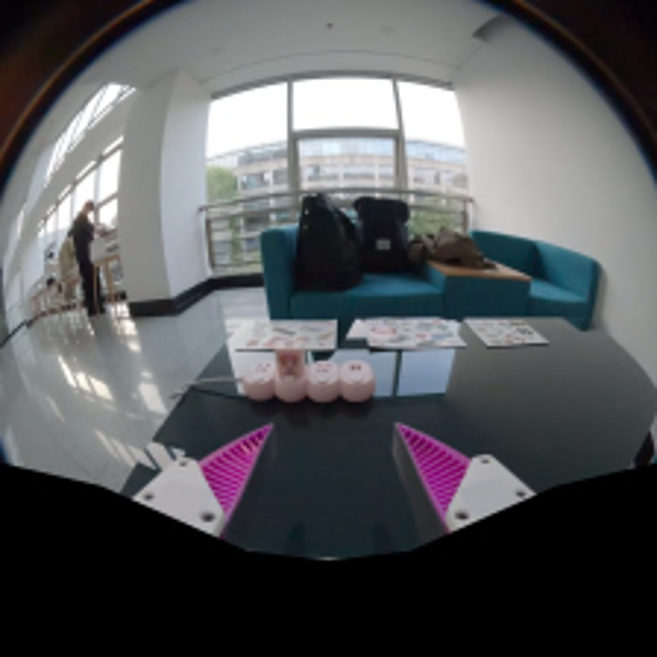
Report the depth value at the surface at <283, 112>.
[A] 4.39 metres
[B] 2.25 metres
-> [B]
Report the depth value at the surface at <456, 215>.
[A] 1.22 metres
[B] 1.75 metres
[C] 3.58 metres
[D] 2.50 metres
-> [D]
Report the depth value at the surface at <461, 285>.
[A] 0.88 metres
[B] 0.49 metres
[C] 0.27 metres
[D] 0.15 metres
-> [A]
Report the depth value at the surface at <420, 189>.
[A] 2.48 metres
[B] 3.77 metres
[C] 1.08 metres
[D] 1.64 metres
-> [A]
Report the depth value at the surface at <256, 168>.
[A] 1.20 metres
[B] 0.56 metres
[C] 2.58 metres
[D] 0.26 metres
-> [C]
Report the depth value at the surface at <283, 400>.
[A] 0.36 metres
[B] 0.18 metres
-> [A]
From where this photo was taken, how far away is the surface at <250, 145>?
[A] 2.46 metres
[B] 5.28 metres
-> [A]
